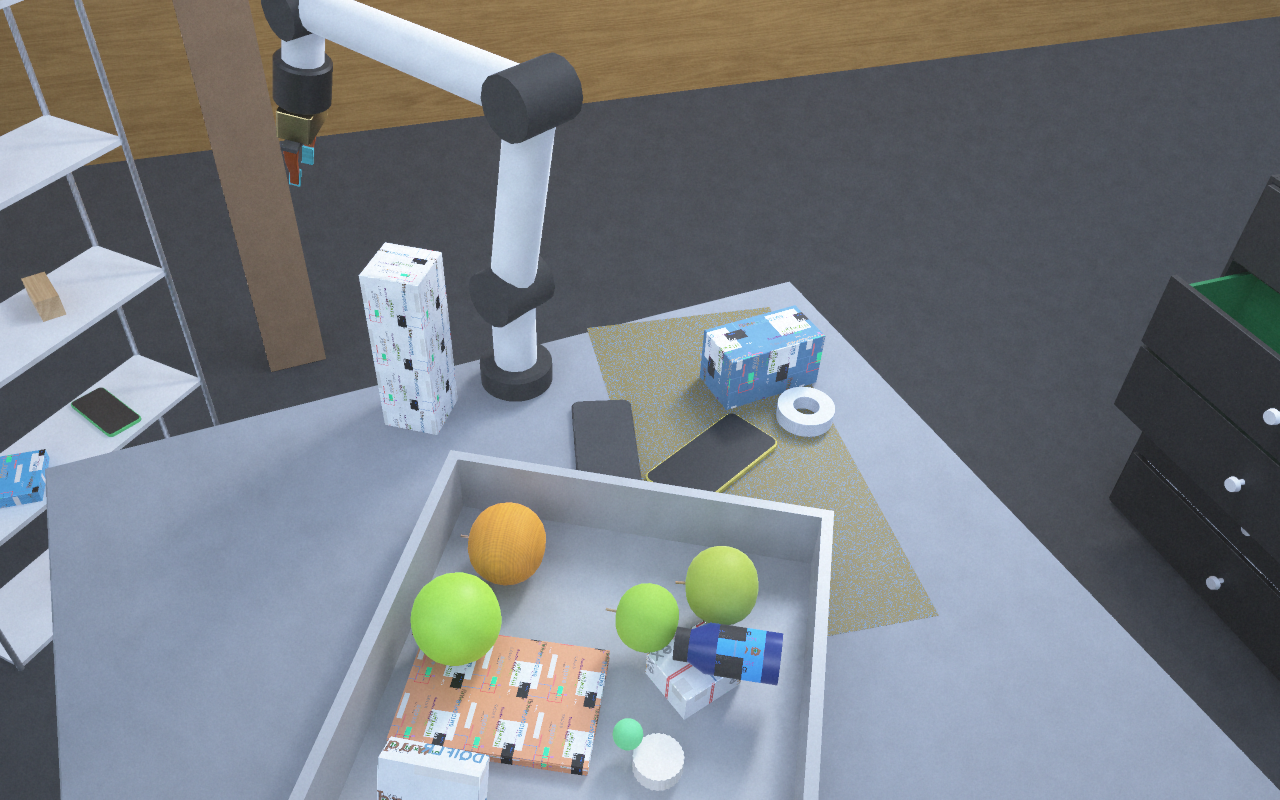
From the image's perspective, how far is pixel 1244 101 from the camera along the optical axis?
3.913 metres

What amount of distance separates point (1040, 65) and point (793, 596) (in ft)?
12.219

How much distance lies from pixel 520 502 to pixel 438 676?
0.709 feet

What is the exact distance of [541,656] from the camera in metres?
0.954

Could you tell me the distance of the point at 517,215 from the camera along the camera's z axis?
1065 mm

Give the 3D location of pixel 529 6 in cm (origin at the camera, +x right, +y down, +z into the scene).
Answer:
(-36.8, -130.9, 339.4)

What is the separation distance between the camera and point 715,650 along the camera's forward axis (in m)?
0.893

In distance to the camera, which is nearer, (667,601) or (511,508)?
(667,601)

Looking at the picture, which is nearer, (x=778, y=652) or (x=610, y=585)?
(x=778, y=652)

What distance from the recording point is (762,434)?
1.200 m

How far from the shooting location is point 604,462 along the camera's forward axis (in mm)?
1156

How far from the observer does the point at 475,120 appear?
11.678 feet

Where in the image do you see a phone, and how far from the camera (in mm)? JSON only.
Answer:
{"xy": [715, 456], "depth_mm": 1170}

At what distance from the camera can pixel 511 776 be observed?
877 millimetres

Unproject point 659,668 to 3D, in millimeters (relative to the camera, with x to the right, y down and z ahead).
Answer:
(18, 244, 926)

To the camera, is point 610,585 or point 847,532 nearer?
point 610,585

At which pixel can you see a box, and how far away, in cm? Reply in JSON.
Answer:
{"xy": [761, 356], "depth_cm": 120.7}

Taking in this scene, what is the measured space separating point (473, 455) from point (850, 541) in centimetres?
41.1

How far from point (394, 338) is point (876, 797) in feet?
2.175
